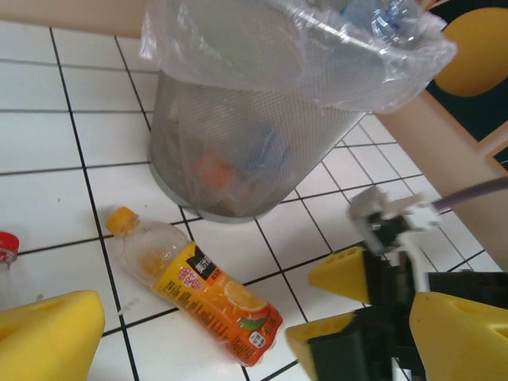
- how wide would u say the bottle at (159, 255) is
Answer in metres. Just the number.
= 0.053
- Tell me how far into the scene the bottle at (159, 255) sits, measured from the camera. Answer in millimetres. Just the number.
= 300
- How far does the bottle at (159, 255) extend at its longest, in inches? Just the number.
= 8.0
